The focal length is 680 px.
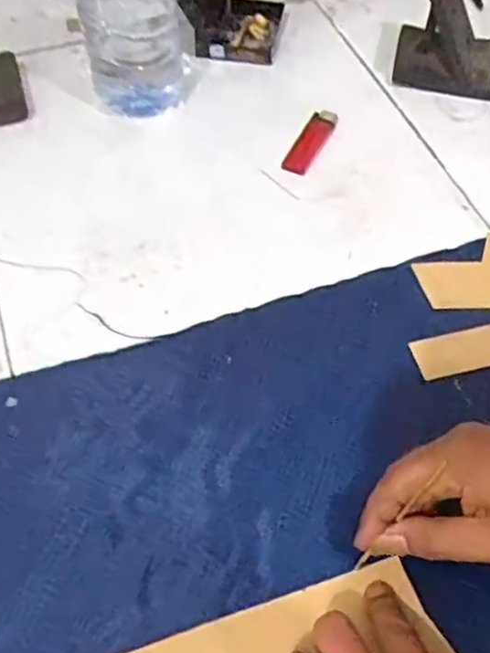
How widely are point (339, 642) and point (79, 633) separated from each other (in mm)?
154

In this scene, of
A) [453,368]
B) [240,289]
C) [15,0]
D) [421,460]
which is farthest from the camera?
[15,0]

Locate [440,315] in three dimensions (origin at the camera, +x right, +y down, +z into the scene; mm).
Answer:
(150, -8, 516)

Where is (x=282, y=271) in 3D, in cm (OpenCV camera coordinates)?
(3.1, -4.4, 54.9)

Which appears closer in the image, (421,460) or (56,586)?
(421,460)

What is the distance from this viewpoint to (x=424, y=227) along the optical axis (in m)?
0.574

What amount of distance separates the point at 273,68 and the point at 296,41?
0.057 metres

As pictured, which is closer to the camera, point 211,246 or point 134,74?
point 211,246

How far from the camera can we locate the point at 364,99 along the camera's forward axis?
2.197 feet

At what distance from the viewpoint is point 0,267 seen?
545mm

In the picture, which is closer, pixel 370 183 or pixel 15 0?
pixel 370 183

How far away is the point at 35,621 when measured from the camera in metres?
0.389

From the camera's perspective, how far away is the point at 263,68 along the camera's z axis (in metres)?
0.702

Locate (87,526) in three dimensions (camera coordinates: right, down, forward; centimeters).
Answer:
(-10.0, 12.7, 42.6)

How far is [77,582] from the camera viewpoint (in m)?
0.405

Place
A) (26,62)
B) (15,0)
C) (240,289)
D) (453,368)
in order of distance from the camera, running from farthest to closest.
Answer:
(15,0), (26,62), (240,289), (453,368)

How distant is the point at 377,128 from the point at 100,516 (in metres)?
0.433

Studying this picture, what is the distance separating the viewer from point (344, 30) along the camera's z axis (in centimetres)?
74.8

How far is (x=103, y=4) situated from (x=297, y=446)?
1.348 feet

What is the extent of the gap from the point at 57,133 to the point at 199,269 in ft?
0.711

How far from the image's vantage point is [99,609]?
0.395 metres

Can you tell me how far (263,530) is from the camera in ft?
1.391

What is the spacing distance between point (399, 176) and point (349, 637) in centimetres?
40.9
